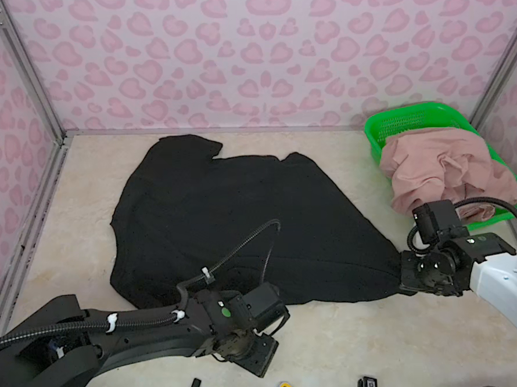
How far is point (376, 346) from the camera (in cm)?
85.6
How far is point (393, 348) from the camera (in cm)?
85.3
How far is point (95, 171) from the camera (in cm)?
115.2
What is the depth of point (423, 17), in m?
1.012
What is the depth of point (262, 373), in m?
0.738
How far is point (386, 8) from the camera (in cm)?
99.4
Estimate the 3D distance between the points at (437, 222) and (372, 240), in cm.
33.3
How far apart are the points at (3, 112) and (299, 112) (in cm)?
74.8
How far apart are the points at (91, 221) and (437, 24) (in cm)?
94.6
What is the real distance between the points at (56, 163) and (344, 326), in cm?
85.2
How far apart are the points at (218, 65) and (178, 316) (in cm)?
72.3
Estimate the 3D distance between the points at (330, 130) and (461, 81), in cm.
36.1
